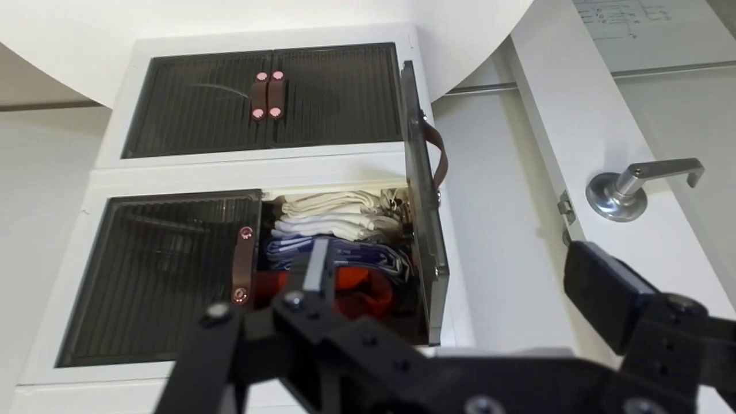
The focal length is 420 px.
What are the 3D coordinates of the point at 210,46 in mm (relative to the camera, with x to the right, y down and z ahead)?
(-257, -264, 691)

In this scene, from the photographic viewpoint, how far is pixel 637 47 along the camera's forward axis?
3.374ft

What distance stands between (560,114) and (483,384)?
0.805 meters

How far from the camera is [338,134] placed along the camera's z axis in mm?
570

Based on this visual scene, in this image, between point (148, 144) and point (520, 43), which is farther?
point (520, 43)

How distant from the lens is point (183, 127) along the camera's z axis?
586 millimetres

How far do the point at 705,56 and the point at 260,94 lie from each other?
1.052m

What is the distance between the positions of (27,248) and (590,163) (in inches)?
41.04

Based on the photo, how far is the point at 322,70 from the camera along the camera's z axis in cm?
64.7

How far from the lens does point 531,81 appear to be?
834mm

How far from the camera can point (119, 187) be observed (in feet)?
1.743

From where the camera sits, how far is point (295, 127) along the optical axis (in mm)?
581

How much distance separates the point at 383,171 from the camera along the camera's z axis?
0.530 metres

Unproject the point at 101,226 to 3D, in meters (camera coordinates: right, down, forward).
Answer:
(-0.319, 0.023, 0.508)

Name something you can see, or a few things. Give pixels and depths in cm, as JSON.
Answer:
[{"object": "metal lever", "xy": [655, 172], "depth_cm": 61.6}]

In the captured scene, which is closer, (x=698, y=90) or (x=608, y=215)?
(x=608, y=215)

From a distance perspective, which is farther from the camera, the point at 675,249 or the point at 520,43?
the point at 520,43

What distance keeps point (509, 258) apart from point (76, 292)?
2.212 feet
